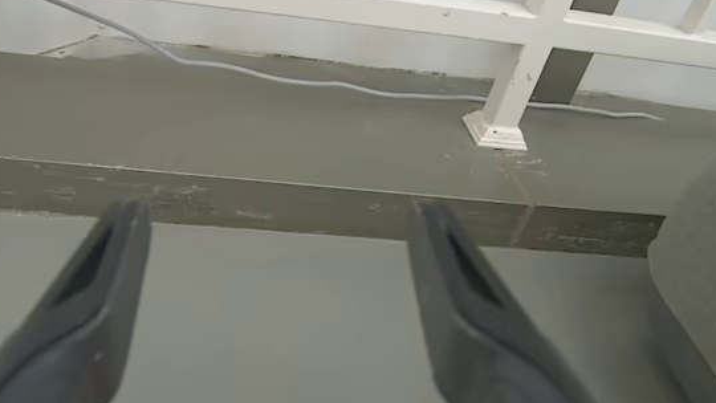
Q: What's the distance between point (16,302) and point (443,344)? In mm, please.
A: 620 mm
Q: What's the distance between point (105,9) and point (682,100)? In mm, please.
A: 948 mm
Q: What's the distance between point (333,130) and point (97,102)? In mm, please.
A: 304 mm
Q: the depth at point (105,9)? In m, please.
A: 0.890 m
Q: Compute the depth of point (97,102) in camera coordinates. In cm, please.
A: 77.3 cm
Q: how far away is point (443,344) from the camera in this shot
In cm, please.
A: 9.1 cm
